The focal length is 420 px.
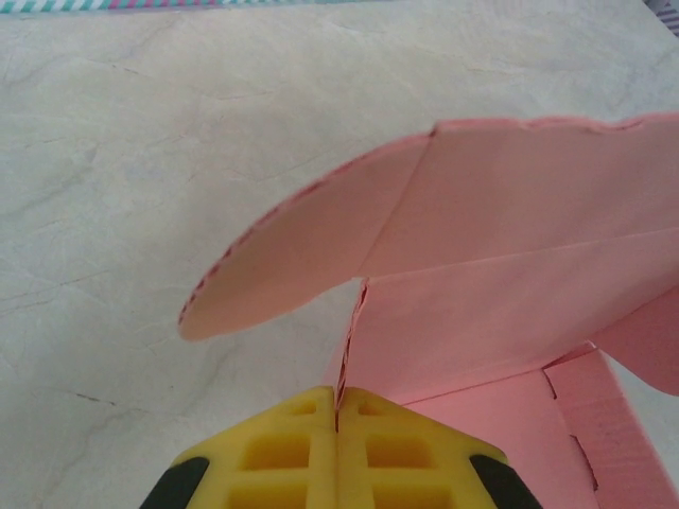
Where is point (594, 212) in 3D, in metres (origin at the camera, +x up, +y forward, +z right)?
(0.010, 0.091, 0.058)

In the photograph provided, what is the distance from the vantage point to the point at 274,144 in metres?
0.267

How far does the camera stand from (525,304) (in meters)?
0.130

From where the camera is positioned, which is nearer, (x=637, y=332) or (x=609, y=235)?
(x=609, y=235)

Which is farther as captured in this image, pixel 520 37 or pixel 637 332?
pixel 520 37

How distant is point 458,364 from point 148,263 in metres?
0.160

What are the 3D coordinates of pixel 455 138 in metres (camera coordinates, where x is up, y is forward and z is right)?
(0.018, 0.062, 0.018)

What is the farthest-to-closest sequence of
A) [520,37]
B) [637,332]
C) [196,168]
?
[520,37] → [196,168] → [637,332]

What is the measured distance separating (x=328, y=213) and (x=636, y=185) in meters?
0.067

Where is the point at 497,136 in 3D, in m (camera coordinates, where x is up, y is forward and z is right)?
(0.018, 0.064, 0.025)

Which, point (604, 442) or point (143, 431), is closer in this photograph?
point (143, 431)

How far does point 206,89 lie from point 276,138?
0.195 feet

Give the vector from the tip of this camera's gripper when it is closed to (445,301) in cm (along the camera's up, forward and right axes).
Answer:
(2.3, 1.8, 2.9)

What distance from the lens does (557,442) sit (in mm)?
219

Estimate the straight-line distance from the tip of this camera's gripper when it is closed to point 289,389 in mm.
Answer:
116

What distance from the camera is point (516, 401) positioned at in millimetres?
223

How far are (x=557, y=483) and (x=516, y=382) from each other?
0.051 metres

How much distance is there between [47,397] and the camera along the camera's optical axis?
7.10 inches

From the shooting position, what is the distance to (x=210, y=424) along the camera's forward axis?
7.42 inches

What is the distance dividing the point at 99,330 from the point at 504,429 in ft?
0.687

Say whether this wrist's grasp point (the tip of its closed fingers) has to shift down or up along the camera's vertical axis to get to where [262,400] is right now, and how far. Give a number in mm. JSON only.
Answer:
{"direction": "down", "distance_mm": 34}

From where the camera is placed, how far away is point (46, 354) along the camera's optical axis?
18.8 centimetres

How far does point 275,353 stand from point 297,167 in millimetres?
118

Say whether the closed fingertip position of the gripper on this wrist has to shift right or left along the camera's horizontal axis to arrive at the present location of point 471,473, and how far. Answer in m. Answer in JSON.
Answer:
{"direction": "right", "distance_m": 0.019}

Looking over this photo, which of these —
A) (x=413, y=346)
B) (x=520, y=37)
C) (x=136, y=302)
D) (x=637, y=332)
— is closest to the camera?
(x=413, y=346)

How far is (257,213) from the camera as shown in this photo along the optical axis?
24.2 cm

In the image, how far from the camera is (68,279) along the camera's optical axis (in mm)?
204
